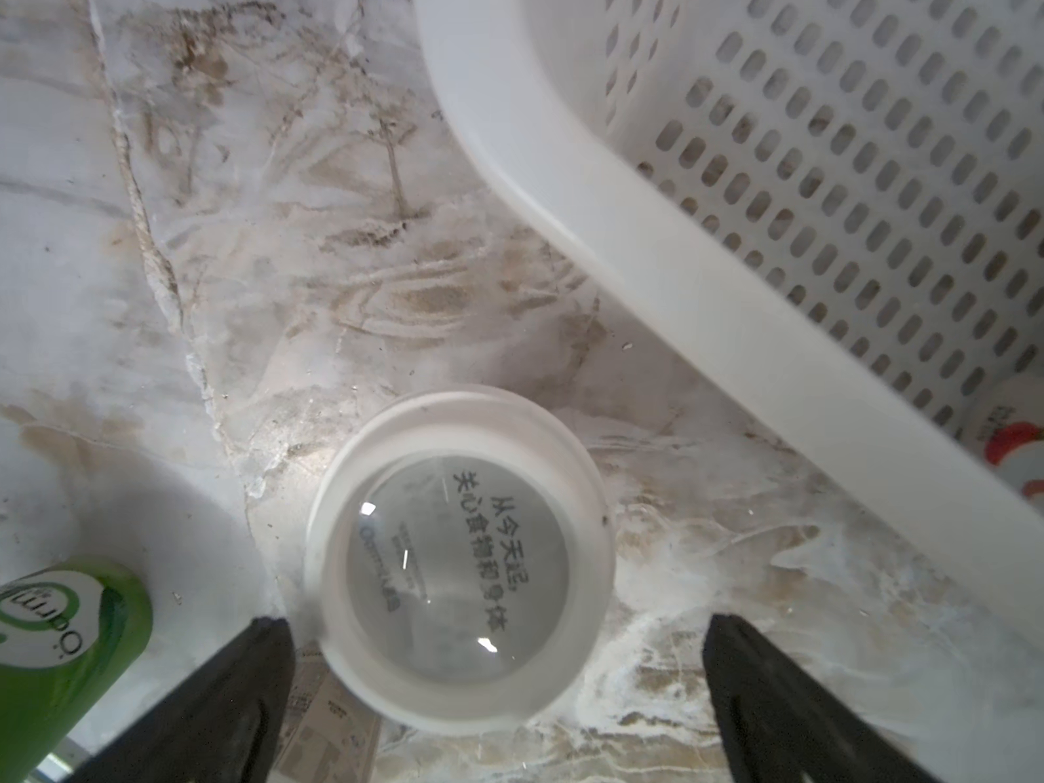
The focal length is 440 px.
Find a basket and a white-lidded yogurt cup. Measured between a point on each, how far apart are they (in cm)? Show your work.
Basket: pixel (700, 304), depth ≈ 5.9 cm
White-lidded yogurt cup: pixel (459, 561), depth ≈ 10.4 cm
Offset across the image ≈ 6.0 cm
Depth offset = 10.4 - 5.9 = 4.5 cm
Straight-line distance = √(offset across the image² + depth offset²) = √(6.0² + 4.5²) = 7.5 cm
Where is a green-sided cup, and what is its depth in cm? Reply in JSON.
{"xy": [24, 643], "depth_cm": 13.5}
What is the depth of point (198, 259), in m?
0.166
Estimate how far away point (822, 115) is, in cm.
14.8
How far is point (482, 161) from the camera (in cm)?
5.8
